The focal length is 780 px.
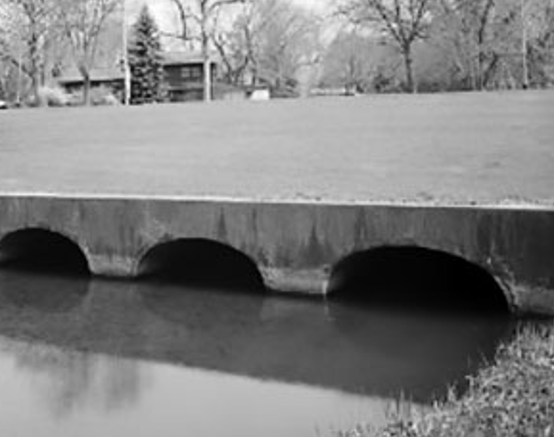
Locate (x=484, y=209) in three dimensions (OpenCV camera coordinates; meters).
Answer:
(3.00, -0.11, 11.34)

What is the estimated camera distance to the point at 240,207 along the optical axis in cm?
1332

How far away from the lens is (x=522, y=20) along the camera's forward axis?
43202mm

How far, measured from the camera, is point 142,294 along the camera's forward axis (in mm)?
14137

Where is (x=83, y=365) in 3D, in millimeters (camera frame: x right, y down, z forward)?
(-2522, 1914, 9999)

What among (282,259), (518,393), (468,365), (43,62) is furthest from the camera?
(43,62)

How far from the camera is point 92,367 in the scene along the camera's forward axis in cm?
993

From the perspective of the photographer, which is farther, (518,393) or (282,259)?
(282,259)

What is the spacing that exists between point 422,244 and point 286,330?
244 cm

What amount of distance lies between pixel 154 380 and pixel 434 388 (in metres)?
3.33

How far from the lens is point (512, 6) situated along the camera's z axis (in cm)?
4526

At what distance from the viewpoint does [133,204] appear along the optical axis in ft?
47.5

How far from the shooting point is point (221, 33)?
223ft

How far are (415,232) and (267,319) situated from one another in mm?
2658

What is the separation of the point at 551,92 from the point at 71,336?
803 inches

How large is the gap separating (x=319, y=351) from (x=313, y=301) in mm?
2558

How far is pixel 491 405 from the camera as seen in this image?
5.64m

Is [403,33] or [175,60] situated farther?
[175,60]

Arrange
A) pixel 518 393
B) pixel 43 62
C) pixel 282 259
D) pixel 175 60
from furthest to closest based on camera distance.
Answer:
pixel 175 60 → pixel 43 62 → pixel 282 259 → pixel 518 393

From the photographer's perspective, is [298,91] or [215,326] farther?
[298,91]

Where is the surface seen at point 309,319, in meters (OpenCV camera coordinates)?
(0.51, 1.59, 12.13)

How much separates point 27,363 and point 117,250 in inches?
197

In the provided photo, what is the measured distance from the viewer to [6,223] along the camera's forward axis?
15925mm
